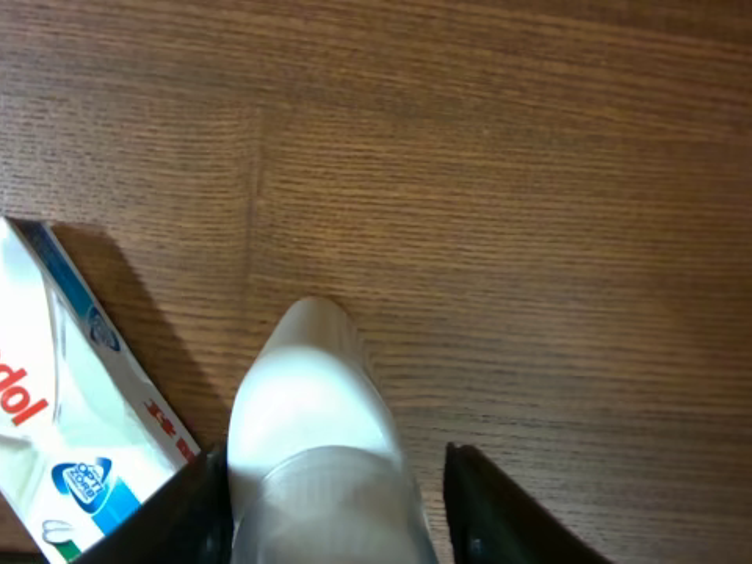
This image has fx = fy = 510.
Which way to the Panadol box @ (14, 394) from the tool tip, left or right? left
If I wanted my jaws lined up with the white cap @ (318, 423), how far would I slide sideways? left by 0.5 cm
How much further along its pointing direction must the tool tip go to reach the level of the Panadol box @ (14, 394)? 4.5 cm
Relative to the claw's center line in the wrist camera, how far up or down is the white cap @ (318, 423)? up by 1.7 cm
